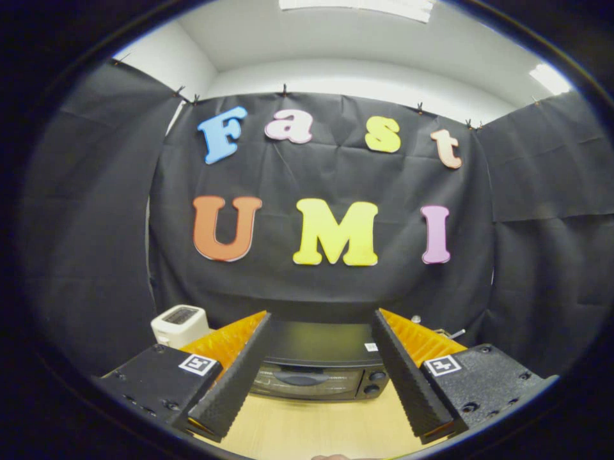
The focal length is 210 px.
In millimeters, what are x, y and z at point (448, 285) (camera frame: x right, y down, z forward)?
(653, 295, 779)

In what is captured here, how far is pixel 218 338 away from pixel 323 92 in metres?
1.366

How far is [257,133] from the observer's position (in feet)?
3.036

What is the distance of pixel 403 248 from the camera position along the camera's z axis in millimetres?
802

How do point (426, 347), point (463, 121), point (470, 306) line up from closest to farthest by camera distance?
point (426, 347), point (470, 306), point (463, 121)

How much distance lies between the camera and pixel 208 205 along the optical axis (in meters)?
0.842

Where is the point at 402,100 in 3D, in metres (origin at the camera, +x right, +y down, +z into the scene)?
(0.589, -0.985, 1.006)

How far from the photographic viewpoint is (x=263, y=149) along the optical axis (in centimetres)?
90.3

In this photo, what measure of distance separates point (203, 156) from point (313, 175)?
57.0 centimetres

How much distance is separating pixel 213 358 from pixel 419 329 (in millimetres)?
115

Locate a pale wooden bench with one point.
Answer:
(321, 428)

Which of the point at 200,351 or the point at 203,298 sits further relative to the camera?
the point at 203,298

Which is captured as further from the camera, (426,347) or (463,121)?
(463,121)

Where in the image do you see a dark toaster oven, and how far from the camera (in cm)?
(318, 367), 32.0 cm

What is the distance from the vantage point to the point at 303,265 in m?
0.795

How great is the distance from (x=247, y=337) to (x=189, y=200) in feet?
3.048

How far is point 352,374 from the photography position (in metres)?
0.312

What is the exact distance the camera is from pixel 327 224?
839mm

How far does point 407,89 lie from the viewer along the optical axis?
1.026m

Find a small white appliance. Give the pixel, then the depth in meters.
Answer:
[180,324], 0.470 meters
